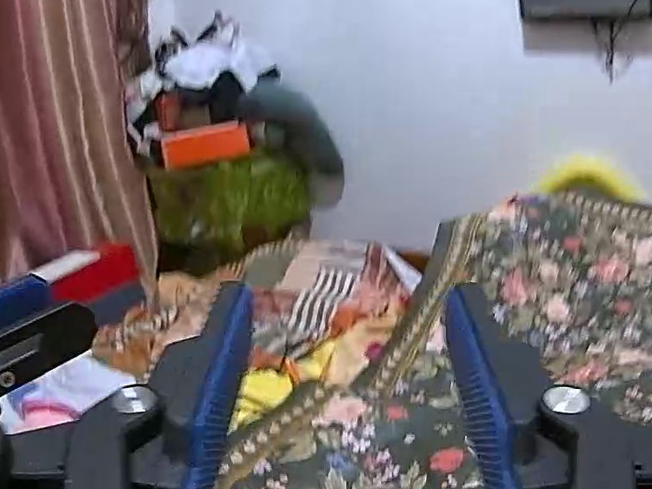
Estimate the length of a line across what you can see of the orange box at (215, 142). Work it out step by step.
True size ≈ 28.4 cm
Edges: (162, 152), (248, 137)
Size in the image = sqrt((248 - 162)^2 + (152 - 137)^2) = 87 px
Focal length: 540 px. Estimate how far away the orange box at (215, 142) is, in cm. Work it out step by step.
Depth = focal length * true size / size in the image = 540 * 28.4 / 87 = 176.3 cm
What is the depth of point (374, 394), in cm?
52.4
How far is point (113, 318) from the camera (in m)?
1.171
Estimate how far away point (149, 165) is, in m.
1.799
